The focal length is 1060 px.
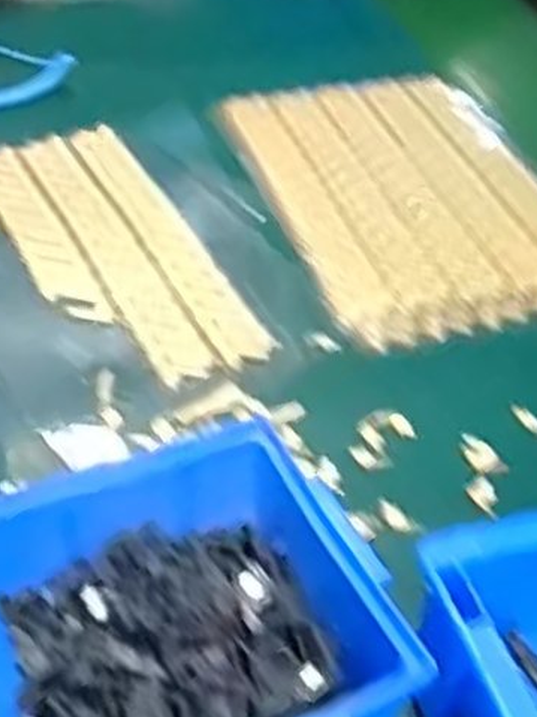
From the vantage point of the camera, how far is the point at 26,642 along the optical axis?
39.3 centimetres

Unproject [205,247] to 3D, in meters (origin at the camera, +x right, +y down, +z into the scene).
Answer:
(-0.036, -0.064, 0.604)

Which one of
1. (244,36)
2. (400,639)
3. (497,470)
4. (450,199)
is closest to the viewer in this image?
(400,639)

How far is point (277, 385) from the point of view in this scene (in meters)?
0.530

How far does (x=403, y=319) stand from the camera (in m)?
0.571

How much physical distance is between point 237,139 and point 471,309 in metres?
0.200

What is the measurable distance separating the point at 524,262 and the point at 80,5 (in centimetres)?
44.7

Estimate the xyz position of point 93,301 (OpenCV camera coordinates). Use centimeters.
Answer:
(-9.4, -3.1, 56.2)

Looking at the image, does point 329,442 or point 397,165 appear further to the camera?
point 397,165

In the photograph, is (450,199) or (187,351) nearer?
(187,351)

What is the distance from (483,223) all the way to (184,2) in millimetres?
375

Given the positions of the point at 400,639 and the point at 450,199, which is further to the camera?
the point at 450,199

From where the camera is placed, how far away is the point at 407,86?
2.455 feet

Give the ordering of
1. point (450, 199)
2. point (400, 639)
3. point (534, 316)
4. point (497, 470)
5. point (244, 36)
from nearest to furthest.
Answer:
point (400, 639), point (497, 470), point (534, 316), point (450, 199), point (244, 36)

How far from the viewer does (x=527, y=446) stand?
51.6 centimetres

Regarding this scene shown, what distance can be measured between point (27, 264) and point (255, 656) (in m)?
0.282

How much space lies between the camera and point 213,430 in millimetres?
416

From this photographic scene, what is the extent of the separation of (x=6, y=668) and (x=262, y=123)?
42.6 cm

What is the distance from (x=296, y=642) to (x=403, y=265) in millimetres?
279

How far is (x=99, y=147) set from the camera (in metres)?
0.669

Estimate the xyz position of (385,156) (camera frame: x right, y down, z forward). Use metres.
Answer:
(0.076, -0.133, 0.687)

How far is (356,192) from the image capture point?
65.8cm

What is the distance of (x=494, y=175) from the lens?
2.237 feet
